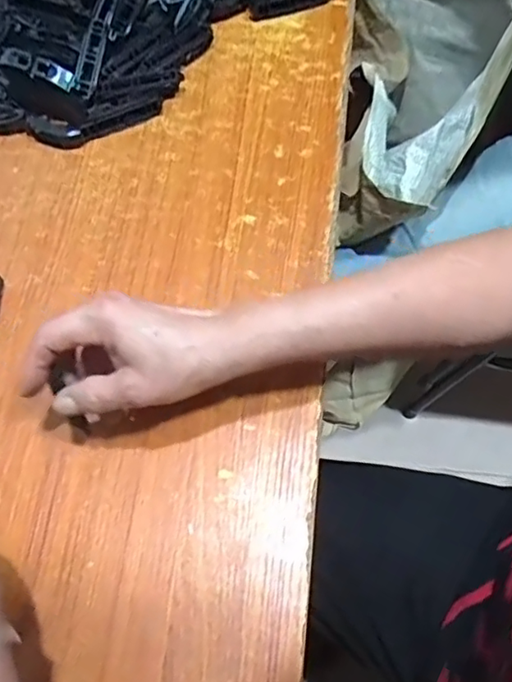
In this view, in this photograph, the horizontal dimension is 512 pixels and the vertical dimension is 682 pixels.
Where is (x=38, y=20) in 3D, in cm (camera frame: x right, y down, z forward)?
(-20.5, -29.6, 57.7)

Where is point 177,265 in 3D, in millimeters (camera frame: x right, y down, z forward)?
(-63, -59, 472)

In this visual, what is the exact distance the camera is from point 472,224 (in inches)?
24.61

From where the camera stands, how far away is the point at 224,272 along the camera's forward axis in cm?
46.9

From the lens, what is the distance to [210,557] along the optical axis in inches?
14.50

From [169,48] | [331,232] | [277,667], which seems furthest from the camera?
[169,48]

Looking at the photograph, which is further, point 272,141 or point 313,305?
point 272,141

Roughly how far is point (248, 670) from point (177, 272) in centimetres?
29.5

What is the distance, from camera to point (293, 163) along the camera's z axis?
51.3 centimetres

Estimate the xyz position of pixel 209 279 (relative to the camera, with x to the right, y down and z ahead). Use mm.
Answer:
(-37, -47, 466)

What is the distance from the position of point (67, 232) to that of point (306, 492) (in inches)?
11.48

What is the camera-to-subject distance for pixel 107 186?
510 mm

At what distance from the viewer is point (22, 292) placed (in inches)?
18.33

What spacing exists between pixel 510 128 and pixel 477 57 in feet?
0.290

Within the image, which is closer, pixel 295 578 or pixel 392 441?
pixel 295 578

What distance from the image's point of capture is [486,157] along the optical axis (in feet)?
2.254

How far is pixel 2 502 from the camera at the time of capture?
387 millimetres

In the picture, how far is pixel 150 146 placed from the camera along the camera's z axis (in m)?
0.529

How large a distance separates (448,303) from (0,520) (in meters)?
0.326

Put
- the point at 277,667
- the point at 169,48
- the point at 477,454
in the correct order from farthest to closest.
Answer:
the point at 477,454
the point at 169,48
the point at 277,667

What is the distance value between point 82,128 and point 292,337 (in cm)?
30.0

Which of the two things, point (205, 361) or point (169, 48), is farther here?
point (169, 48)

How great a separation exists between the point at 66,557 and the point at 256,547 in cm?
12.8
